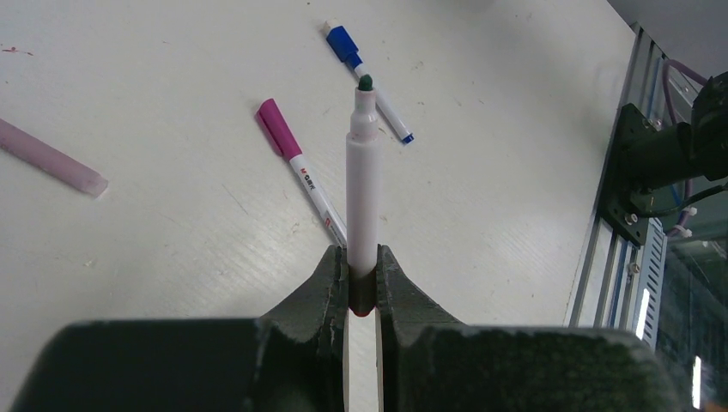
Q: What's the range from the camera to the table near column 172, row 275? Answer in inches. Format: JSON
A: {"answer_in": 7.8}
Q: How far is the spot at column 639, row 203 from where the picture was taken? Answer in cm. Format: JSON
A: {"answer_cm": 41.8}
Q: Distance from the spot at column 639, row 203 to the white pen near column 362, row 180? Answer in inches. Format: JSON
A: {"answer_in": 17.5}
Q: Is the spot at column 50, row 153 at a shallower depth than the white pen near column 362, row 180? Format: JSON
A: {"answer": false}
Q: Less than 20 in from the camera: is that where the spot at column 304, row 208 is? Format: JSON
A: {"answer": true}
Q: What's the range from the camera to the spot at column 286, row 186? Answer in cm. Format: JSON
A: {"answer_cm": 24.2}
